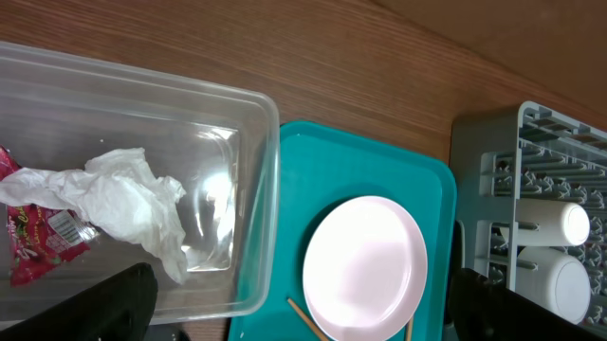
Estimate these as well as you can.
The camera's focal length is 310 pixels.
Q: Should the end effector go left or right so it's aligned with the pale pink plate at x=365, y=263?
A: right
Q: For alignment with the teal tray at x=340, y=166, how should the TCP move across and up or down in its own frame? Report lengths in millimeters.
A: right by 46mm / down by 100mm
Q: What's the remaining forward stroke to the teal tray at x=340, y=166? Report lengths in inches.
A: 12in
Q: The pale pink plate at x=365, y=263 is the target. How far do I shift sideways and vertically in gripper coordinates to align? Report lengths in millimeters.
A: right by 81mm / down by 218mm
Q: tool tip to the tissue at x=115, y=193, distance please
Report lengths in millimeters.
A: 227mm
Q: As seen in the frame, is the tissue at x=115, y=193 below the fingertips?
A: no
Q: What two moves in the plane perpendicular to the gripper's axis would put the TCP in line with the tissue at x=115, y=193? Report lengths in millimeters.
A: left by 159mm / down by 58mm
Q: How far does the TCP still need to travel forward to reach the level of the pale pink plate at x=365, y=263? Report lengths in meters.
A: 0.24m
